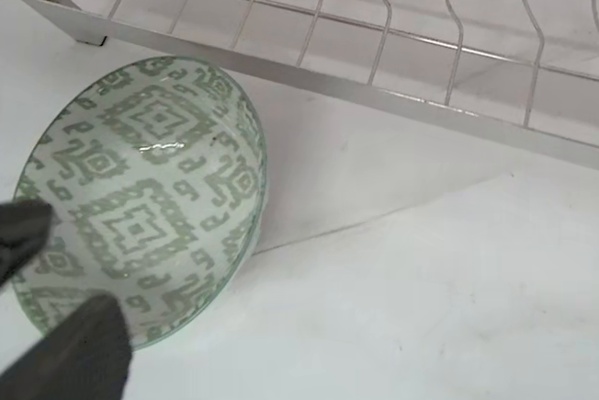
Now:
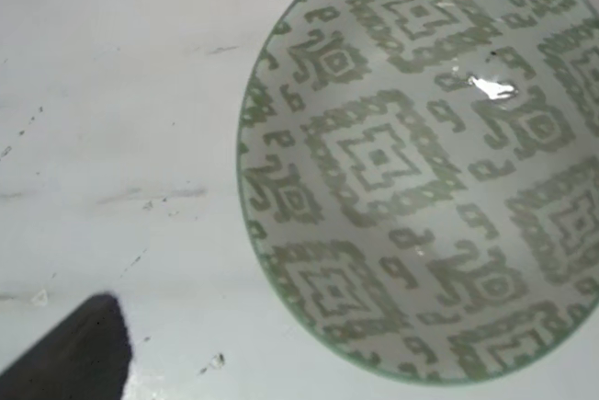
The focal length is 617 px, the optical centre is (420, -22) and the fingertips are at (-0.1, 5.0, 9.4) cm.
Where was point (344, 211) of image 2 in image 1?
[104, 270]
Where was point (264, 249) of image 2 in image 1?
[21, 289]
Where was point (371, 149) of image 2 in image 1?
[130, 224]
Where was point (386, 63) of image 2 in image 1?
[141, 160]
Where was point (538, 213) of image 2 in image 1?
[239, 242]
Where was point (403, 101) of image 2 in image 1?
[156, 186]
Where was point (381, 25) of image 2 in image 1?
[133, 132]
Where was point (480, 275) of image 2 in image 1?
[195, 293]
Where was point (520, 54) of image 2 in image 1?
[230, 135]
